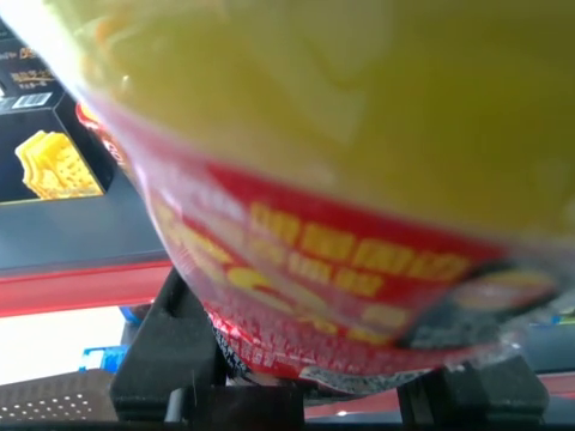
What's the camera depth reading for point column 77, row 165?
roughly 0.356 m
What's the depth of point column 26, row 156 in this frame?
roughly 0.345 m
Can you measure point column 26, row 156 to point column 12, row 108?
roughly 0.046 m
